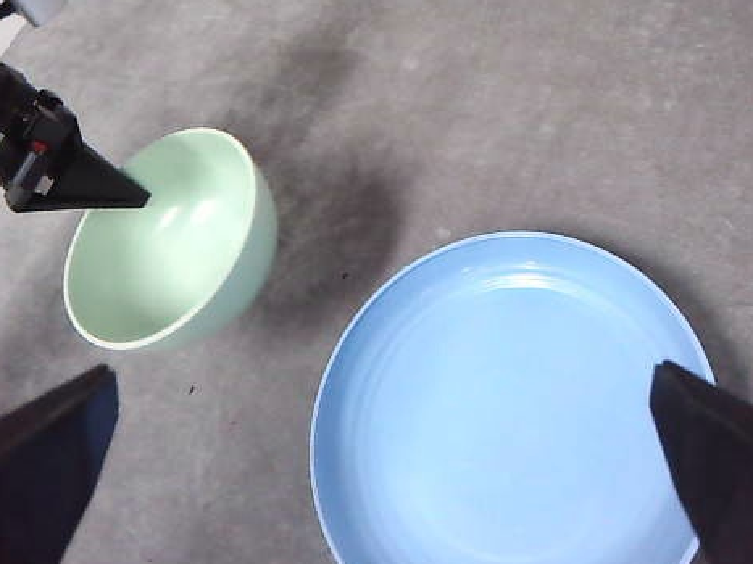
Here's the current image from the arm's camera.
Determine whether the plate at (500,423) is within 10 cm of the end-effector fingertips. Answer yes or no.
no

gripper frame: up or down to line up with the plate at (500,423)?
down

